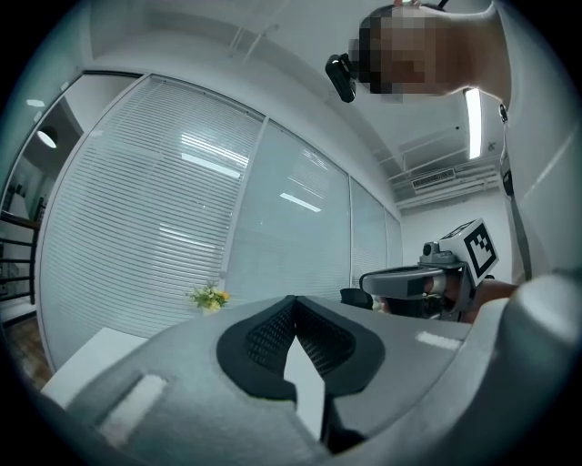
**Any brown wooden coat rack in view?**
No

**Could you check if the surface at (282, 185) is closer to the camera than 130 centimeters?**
Yes

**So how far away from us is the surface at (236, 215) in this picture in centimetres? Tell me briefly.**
71.6 centimeters from the camera.

